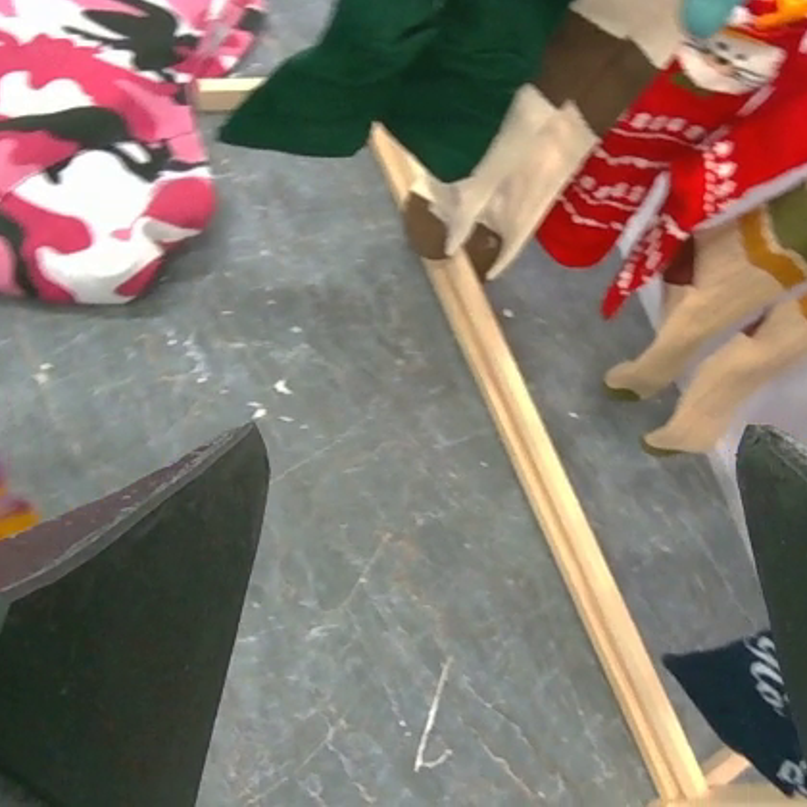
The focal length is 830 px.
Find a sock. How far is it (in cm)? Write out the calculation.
Location: (750, 258)
Opposite edges: (742, 217), (791, 288)
Size in the image = √((791 − 742)² + (288 − 217)²) = 86 px
True size ≈ 5.6 cm
Depth = focal length × true size / size in the image = 830 × 5.6 / 86 = 54.0 cm
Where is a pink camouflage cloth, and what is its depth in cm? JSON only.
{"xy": [20, 37], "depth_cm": 53.4}
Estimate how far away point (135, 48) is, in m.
0.571
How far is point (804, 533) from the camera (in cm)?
11.7
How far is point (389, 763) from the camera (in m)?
0.490
